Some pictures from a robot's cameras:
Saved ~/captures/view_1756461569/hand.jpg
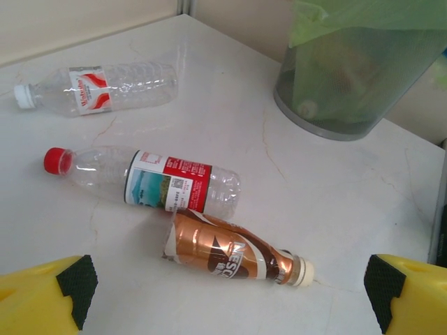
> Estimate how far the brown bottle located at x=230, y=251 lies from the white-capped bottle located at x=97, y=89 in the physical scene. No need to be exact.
30 cm
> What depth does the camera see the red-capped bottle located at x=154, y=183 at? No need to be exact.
30 cm
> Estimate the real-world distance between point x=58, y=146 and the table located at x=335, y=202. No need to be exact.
40 cm
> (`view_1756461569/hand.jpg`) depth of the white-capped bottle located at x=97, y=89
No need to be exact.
39 cm
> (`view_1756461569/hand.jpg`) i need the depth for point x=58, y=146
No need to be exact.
38 cm
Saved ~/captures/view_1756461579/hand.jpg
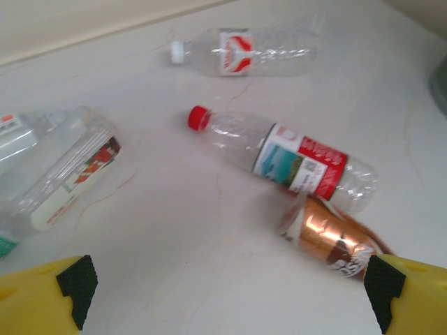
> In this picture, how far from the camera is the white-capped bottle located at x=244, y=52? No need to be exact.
39 cm
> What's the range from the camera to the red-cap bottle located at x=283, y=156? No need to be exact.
30 cm
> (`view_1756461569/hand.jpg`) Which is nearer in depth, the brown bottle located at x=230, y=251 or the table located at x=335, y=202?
The brown bottle
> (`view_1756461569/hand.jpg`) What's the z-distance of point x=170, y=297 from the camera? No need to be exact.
28 cm
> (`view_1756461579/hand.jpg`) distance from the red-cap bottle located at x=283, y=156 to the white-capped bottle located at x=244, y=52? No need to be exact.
18 cm
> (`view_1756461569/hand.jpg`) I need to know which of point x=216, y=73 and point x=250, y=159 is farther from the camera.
Point x=216, y=73
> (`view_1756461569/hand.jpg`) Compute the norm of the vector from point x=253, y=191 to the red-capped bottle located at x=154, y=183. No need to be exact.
15 cm
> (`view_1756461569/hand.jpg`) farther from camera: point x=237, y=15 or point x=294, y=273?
Point x=237, y=15
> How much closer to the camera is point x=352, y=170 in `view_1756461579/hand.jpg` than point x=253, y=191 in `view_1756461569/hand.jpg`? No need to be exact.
10 cm
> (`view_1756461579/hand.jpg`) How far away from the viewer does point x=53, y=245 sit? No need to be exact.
29 cm
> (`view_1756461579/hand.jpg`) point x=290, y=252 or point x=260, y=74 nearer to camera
Point x=290, y=252
